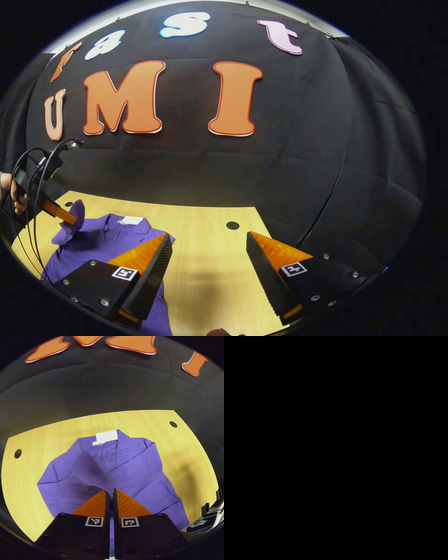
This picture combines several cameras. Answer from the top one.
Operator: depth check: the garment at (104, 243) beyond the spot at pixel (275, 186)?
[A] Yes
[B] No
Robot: B
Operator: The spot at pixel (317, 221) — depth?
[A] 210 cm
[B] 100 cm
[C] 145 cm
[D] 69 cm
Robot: D
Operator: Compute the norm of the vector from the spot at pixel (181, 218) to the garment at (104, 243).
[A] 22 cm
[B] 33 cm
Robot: B
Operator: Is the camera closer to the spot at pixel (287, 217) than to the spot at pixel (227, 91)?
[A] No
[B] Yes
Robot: A
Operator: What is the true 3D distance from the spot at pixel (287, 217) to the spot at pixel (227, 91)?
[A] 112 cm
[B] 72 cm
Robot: B
